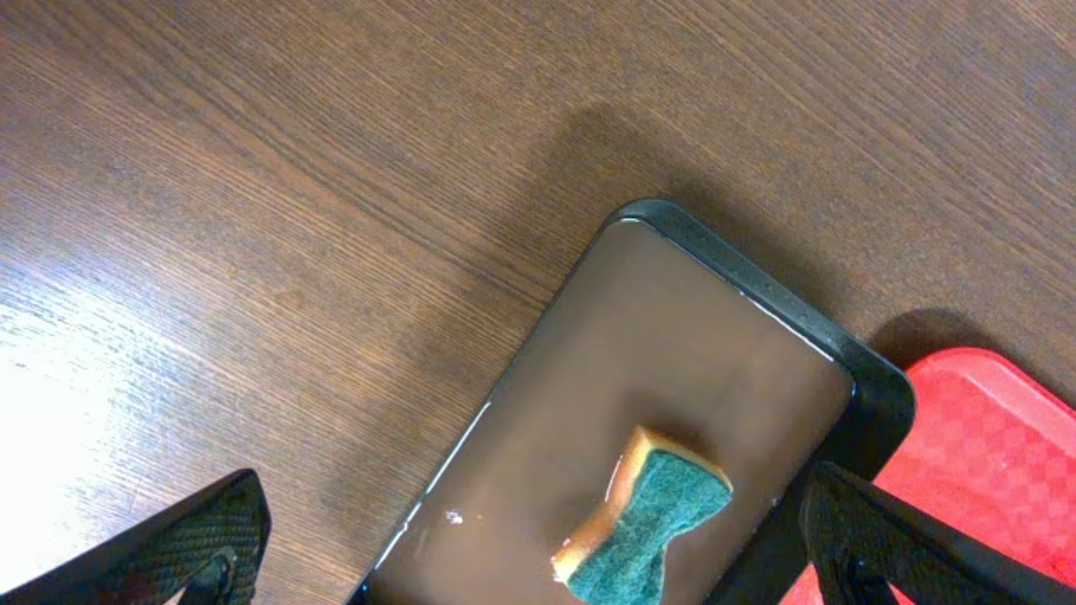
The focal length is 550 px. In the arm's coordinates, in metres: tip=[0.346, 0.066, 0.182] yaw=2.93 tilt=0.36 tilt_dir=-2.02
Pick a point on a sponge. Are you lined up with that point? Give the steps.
Sponge: at (669, 488)
Going straight down, the gripper lands at: (504, 327)
Error right in the image ≈ 0.083 m
Error up in the image ≈ -0.078 m
Image right, in the arm's axes = (cos(yaw), sin(yaw)) = (cos(2.93), sin(2.93)) = (-0.978, 0.210)
Image up, in the arm's axes = (-sin(yaw), cos(yaw)) = (-0.210, -0.978)
Move = error right * image right + error up * image up = 0.083 * (-0.978, 0.210) + (-0.078) * (-0.210, -0.978) = (-0.065, 0.094) m
Target = tip + move = (0.346, 0.066) + (-0.065, 0.094) = (0.281, 0.160) m
Length of the move = sqrt((-0.065)^2 + 0.094^2) = 0.114 m
Lined up (within 0.02 m)? 0.114 >= 0.02, so no
